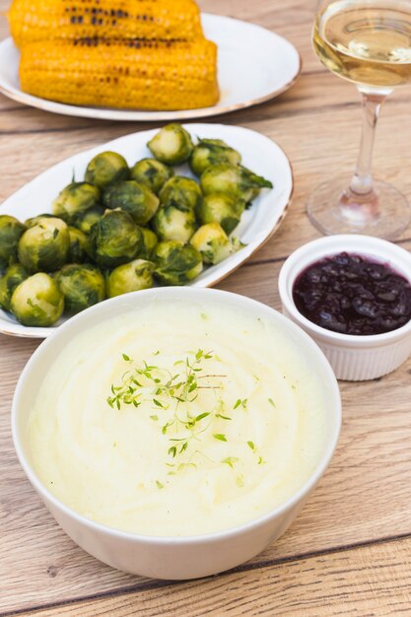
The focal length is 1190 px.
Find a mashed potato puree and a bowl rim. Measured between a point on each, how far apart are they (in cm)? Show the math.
Mashed potato puree: pixel (147, 434), depth ≈ 59.9 cm
Bowl rim: pixel (174, 538), depth ≈ 54.3 cm
Difference in the image plane ≈ 4.4 cm
Depth difference = 59.9 − 54.3 = 5.6 cm
Total distance = √(difference in the image plane² + depth difference²) = √(4.4² + 5.6²) = 7.1 cm
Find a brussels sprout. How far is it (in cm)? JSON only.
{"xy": [232, 181], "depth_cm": 81.2}
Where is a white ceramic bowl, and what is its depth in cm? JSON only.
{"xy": [171, 547], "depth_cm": 54.6}
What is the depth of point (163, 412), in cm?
60.7
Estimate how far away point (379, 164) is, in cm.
89.1
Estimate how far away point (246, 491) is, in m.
0.577
